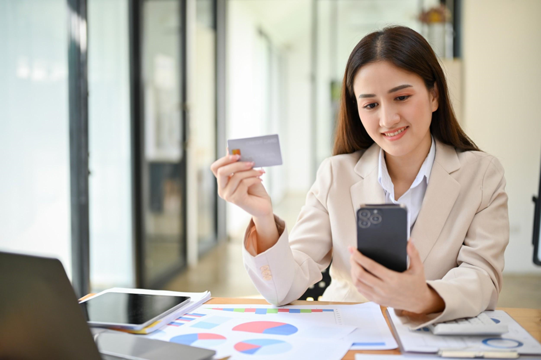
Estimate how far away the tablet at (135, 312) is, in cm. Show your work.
Opposite edges: (80, 301), (180, 307)
Physical size ≈ 22.7 cm
Size in the image = √((180 − 80)² + (307 − 301)²) = 100 px
Focal length ≈ 460 px
Distance = focal length × physical size ÷ size in the image = 460 × 22.7 ÷ 100 = 104.4 cm
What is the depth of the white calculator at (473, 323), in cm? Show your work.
Opposite edges: (428, 326), (507, 326)
Physical size ≈ 15.4 cm
Size in the image = 507 − 428 = 79 px
Distance = focal length × physical size ÷ size in the image = 460 × 15.4 ÷ 79 = 89.7 cm
